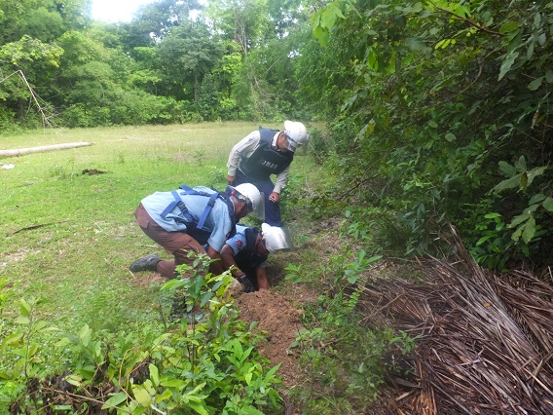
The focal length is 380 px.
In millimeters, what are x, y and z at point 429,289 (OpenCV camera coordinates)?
(967, 518, 2404)

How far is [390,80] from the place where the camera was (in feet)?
9.15

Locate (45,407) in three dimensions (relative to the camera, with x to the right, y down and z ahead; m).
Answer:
(-0.88, 0.76, 1.47)

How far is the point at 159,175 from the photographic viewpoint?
762 cm

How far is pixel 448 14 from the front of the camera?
1995mm

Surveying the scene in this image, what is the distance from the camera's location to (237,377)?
1.64m

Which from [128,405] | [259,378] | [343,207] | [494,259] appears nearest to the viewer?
[128,405]

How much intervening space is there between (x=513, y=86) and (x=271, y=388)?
7.73 ft

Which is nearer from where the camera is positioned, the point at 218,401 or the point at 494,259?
the point at 218,401

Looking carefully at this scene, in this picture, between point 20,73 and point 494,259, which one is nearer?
point 494,259

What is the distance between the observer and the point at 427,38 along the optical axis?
229 centimetres

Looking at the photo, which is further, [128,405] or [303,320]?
[303,320]

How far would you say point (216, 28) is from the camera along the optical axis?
12.4 m

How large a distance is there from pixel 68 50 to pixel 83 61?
1.91 feet

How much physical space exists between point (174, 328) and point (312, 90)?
24.4 feet

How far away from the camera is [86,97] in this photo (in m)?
14.7

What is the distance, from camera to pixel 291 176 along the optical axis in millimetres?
5330

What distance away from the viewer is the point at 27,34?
1370cm

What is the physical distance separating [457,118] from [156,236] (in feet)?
8.45

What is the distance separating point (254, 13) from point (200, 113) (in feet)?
17.0

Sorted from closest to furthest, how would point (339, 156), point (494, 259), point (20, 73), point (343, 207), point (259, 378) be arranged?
1. point (259, 378)
2. point (494, 259)
3. point (343, 207)
4. point (339, 156)
5. point (20, 73)

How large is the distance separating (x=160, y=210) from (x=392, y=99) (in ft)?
6.97

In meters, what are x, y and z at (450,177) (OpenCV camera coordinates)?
(1.18, -0.20, 2.59)
